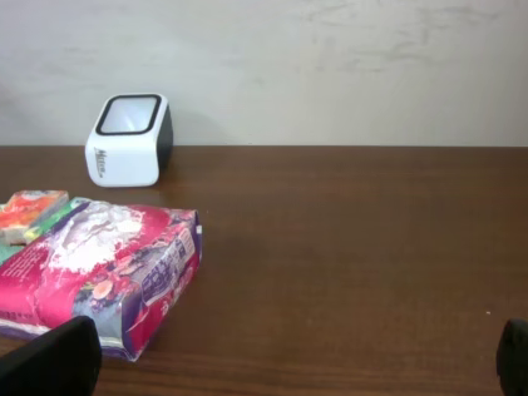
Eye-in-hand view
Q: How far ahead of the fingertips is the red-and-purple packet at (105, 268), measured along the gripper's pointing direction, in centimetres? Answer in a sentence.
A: For the fingertips to be even with the red-and-purple packet at (105, 268), the arm must advance 17.1 cm.
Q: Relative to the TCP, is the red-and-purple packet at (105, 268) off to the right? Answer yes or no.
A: No.
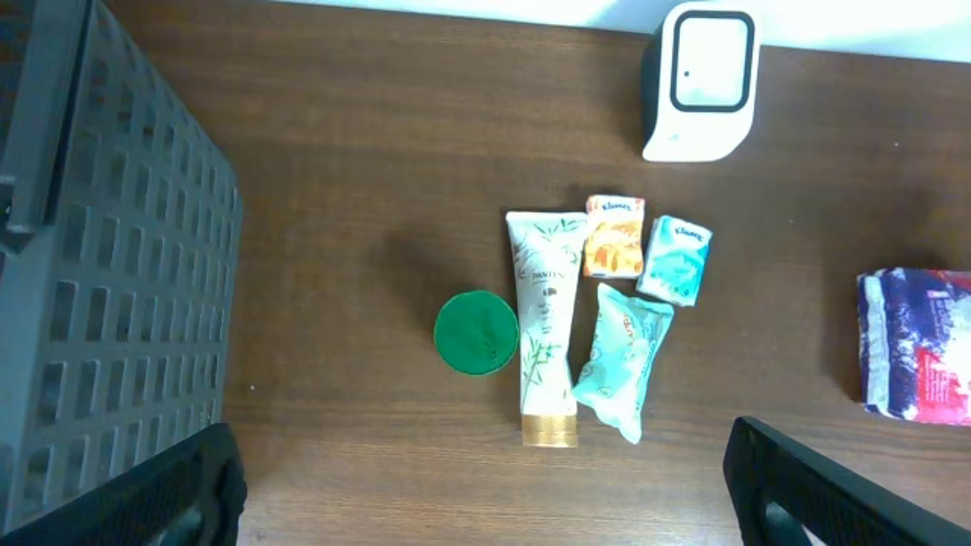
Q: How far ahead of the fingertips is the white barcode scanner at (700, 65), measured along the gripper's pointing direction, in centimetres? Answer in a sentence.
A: For the fingertips to be even with the white barcode scanner at (700, 65), the arm must advance 40.1 cm.
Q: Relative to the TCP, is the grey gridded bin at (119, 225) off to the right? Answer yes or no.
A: No.
